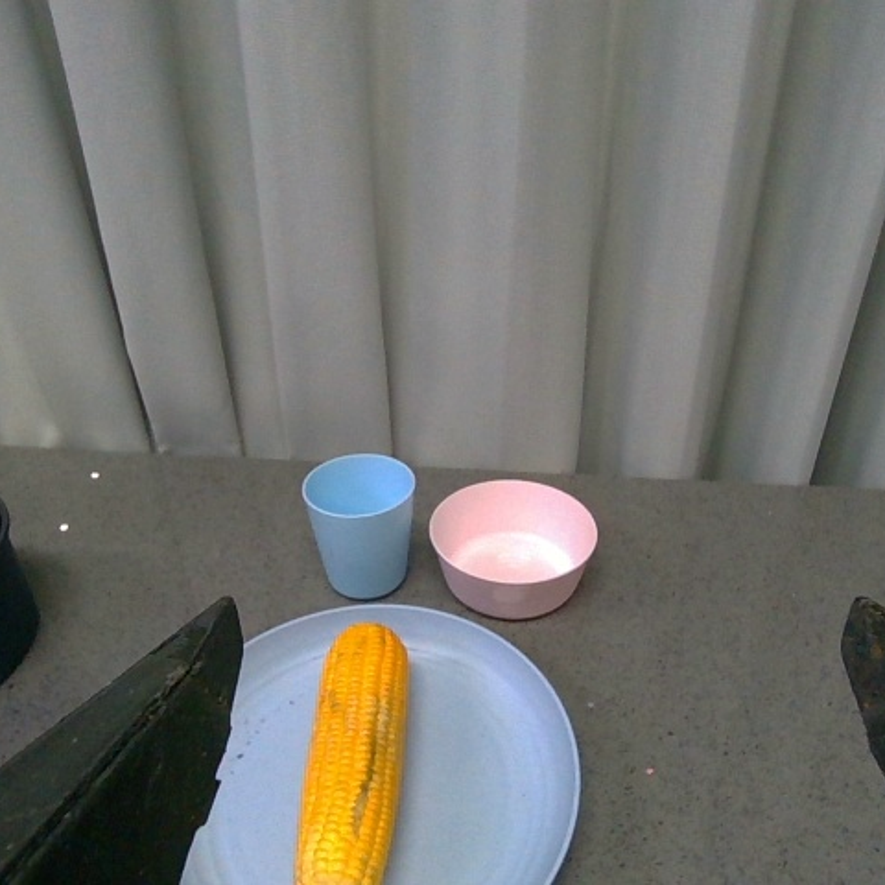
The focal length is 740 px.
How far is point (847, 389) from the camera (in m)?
0.651
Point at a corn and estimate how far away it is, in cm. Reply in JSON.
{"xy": [358, 738], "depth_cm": 36.1}
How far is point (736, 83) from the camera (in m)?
0.499
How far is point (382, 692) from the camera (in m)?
0.388
